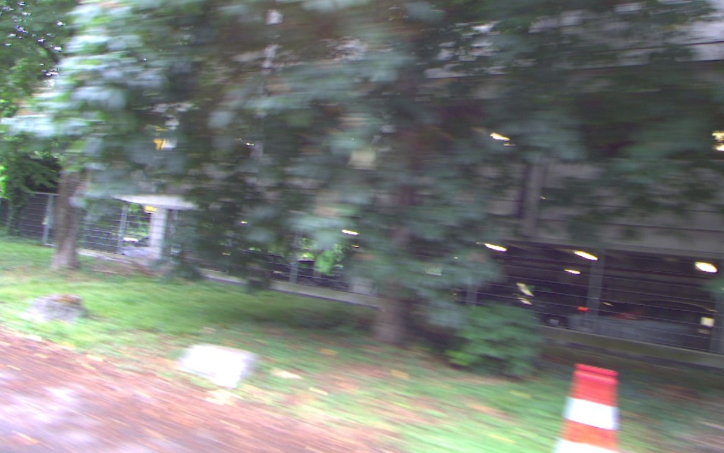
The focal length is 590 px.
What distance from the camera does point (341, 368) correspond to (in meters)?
6.74

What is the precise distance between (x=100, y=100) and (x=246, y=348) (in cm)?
332

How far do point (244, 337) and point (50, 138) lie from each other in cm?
315

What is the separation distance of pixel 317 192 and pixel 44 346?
12.0 feet

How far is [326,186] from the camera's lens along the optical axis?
557cm

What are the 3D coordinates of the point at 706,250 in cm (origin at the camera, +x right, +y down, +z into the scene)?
(591, 37, 962)

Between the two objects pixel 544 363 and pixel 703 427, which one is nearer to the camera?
pixel 703 427

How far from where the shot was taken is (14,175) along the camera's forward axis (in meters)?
22.0

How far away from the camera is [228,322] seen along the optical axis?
861 centimetres

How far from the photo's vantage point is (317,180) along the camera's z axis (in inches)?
204

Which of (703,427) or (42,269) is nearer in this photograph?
(703,427)

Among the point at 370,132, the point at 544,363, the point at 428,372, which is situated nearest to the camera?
the point at 370,132

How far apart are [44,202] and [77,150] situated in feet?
79.1

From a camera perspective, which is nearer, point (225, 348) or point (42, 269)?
point (225, 348)

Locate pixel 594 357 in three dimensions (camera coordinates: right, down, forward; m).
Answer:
(3.92, 2.11, 9.48)

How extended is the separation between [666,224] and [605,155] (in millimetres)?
4549

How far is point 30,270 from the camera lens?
1296 centimetres

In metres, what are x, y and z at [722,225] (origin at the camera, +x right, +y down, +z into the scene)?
(6.01, -0.03, 9.34)

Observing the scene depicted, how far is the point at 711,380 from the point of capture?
8287 millimetres

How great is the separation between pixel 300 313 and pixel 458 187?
15.0 ft

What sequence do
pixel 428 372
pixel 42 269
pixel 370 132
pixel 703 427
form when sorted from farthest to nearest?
1. pixel 42 269
2. pixel 428 372
3. pixel 703 427
4. pixel 370 132

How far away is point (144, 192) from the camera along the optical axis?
225 inches

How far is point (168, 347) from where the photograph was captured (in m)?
7.08
